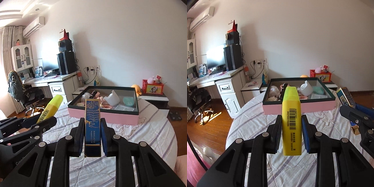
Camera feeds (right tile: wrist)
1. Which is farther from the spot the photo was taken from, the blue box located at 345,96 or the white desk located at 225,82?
The white desk
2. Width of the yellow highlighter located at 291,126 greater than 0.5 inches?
Yes
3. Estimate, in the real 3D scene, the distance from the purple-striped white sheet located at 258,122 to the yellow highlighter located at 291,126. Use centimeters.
Approx. 22.6 centimeters
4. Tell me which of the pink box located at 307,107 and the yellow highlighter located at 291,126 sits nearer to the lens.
The yellow highlighter
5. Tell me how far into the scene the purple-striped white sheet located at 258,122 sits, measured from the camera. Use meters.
Approx. 0.288 meters
